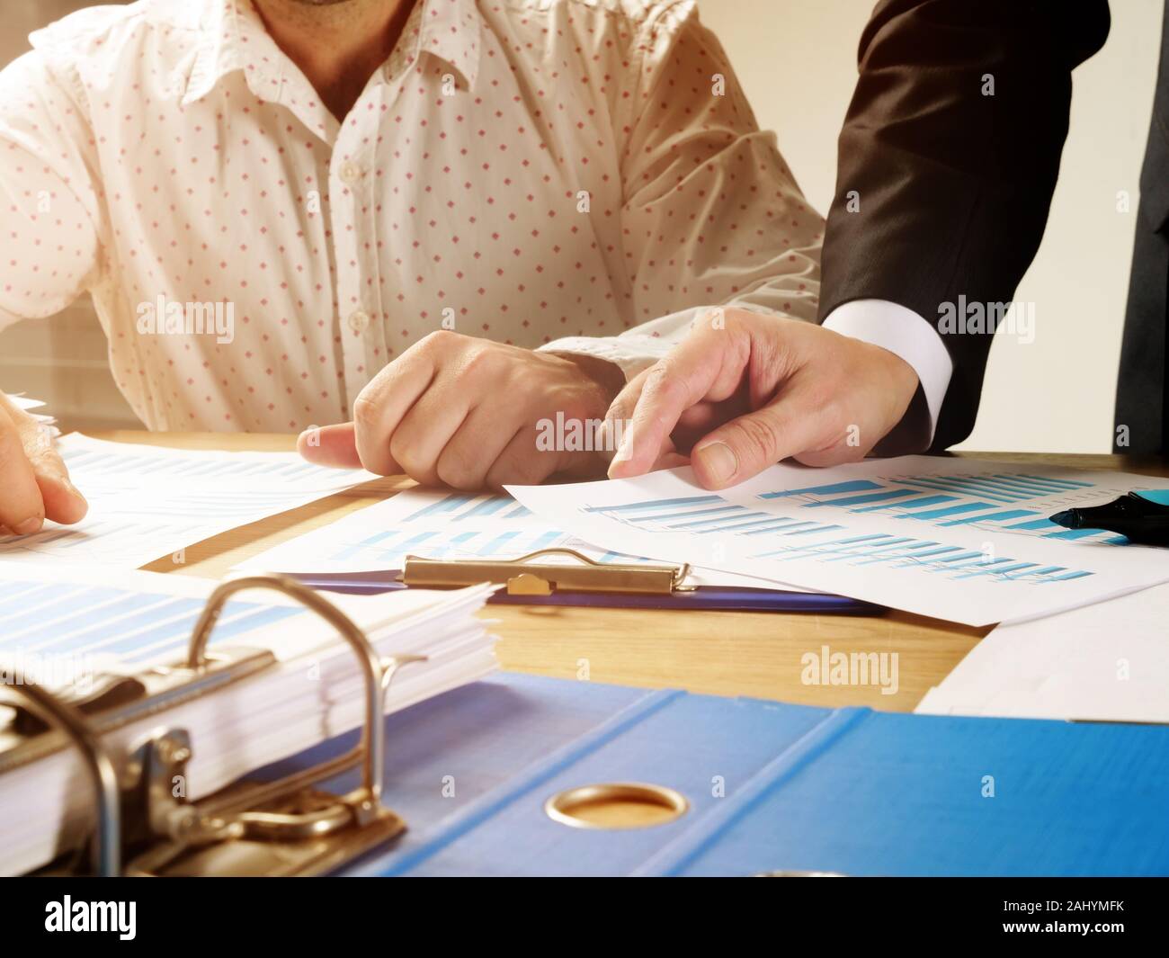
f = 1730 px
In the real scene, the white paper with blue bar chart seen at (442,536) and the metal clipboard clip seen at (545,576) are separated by 82 mm, point to point.
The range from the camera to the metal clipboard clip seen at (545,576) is 601 mm.
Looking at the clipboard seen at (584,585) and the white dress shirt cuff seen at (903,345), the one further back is the white dress shirt cuff.
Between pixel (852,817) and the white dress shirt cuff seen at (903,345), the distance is 417 mm.
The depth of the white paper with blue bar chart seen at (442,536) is 671 mm.
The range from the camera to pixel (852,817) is 423 mm.
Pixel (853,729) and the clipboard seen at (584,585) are 151 mm apart.
